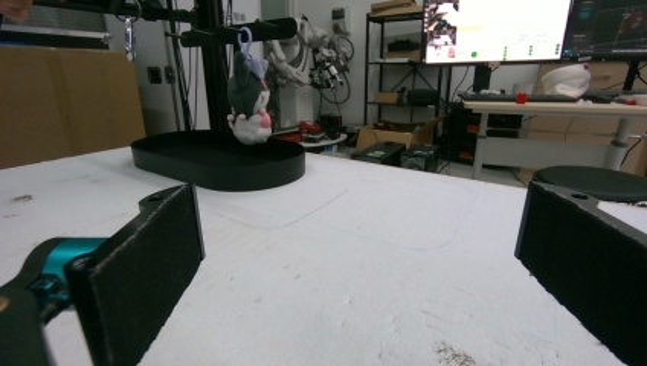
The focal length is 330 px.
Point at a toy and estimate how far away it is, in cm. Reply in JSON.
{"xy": [247, 93], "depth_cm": 45.7}
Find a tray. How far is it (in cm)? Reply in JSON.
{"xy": [179, 162], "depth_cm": 41.1}
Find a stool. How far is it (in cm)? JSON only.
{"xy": [608, 185], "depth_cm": 92.9}
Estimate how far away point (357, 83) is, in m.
3.37
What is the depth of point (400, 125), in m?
2.86
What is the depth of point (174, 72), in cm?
200.7
